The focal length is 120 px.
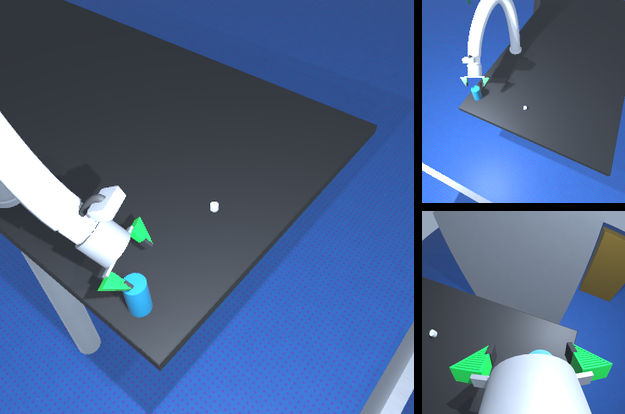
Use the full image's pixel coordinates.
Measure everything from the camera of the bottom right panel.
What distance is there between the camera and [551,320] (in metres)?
1.095

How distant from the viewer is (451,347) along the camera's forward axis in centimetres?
28.3

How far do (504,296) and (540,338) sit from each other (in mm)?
824

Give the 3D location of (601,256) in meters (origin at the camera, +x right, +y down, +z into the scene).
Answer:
(0.701, -0.508, 0.875)

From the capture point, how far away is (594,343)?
1.084 m

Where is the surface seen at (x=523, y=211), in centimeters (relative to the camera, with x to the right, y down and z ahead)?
(-0.5, -39.4, 37.0)

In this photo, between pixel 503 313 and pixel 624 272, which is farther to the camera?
pixel 624 272

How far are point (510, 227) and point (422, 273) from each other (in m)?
2.444

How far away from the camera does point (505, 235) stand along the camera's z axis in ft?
1.671

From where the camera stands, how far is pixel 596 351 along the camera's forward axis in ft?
3.439

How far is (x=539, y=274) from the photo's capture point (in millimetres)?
664

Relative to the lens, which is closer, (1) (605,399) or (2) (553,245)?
(2) (553,245)

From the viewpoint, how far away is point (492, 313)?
322mm

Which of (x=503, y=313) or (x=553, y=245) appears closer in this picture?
(x=503, y=313)

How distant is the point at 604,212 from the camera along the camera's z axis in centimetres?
24.8

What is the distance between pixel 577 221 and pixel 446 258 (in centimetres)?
242.6

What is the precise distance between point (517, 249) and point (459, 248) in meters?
0.459
